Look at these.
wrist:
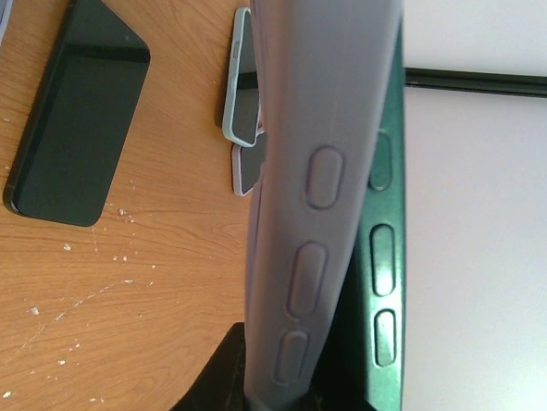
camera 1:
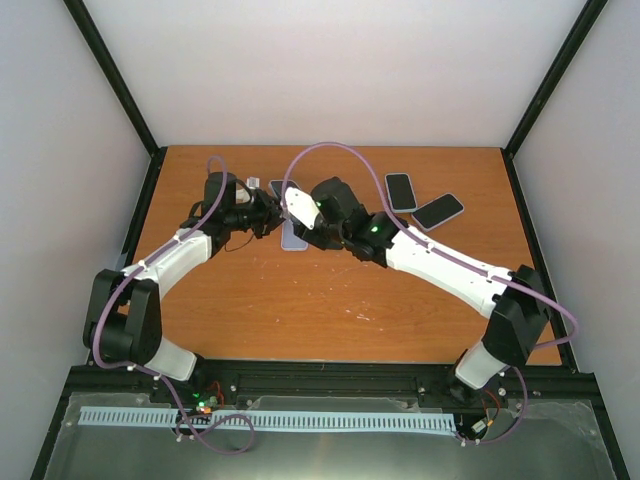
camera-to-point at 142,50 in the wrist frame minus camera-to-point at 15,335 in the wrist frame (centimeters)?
4.6 centimeters farther.
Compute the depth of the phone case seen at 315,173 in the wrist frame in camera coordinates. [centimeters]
Around 4.0 centimeters.
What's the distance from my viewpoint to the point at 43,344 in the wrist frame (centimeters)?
That's 25.2 centimeters.
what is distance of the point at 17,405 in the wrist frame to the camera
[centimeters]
About 24.1 centimeters.
